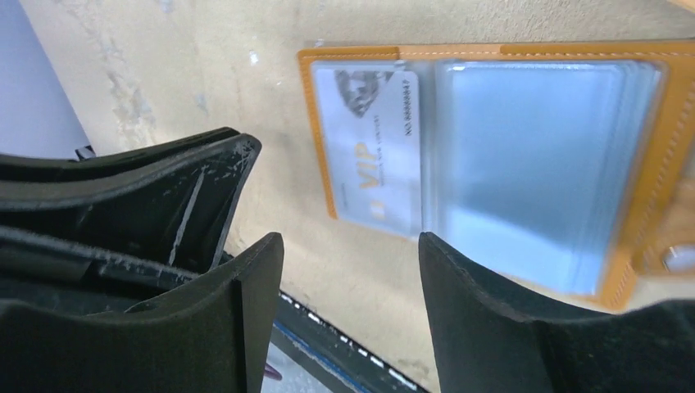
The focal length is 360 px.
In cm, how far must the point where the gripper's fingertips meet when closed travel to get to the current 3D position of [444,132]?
5.9

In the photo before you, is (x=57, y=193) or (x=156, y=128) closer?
(x=57, y=193)

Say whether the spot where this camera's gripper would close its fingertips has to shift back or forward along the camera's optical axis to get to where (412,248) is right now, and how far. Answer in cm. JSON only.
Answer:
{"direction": "forward", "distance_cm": 6.0}

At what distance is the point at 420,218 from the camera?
7.08 inches

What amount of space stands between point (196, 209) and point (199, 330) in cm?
11.9

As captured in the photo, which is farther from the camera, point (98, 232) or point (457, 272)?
point (98, 232)

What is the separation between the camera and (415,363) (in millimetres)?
271

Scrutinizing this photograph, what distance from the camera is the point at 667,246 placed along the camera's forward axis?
0.416ft

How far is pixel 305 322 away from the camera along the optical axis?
0.354m

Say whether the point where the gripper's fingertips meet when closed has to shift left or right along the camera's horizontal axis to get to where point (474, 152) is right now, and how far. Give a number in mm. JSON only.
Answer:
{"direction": "right", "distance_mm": 50}

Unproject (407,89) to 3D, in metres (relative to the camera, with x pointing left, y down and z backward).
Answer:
(-0.022, -0.047, -0.149)

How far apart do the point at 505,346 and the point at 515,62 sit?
0.312ft

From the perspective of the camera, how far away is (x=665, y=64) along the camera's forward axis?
9.9 cm

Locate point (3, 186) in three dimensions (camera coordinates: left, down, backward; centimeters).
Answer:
(12.8, -0.6, -12.8)

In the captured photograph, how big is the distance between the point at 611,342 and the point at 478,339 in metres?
0.040

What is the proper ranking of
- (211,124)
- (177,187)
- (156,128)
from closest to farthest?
(177,187), (211,124), (156,128)

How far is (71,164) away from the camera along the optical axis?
16.6 cm

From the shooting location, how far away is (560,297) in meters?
0.156

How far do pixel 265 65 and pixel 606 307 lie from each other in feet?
0.686

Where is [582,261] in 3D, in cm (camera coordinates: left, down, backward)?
(-8.9, 2.3, -13.8)

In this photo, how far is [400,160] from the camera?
17.0cm

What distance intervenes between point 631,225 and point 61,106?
0.679 meters

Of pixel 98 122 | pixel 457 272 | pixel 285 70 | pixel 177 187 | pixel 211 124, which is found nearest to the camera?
pixel 457 272

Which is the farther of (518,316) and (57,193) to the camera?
(57,193)

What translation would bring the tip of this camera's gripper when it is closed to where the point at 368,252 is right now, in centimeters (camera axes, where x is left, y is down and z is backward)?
(-1.1, 1.8, -8.8)

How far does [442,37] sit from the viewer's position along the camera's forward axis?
139mm
